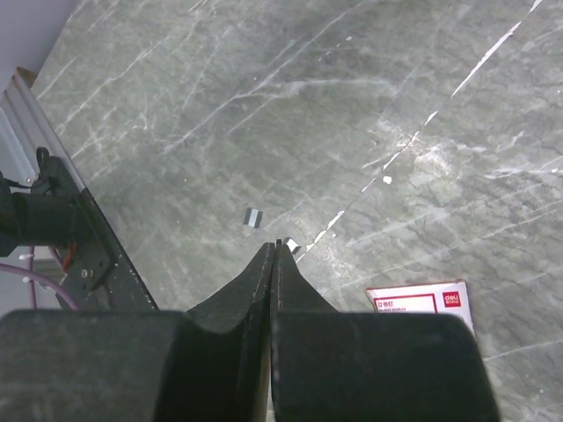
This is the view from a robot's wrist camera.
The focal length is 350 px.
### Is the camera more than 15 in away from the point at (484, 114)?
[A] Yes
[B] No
[B]

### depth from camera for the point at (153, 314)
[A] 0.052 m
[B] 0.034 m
[B]

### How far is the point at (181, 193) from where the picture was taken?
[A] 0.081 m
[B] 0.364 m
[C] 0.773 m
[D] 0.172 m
[B]

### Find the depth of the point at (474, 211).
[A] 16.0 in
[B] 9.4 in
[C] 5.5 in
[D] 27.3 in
[B]

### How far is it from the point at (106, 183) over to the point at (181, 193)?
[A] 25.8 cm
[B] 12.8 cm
[B]

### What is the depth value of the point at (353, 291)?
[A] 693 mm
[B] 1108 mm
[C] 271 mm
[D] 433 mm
[C]

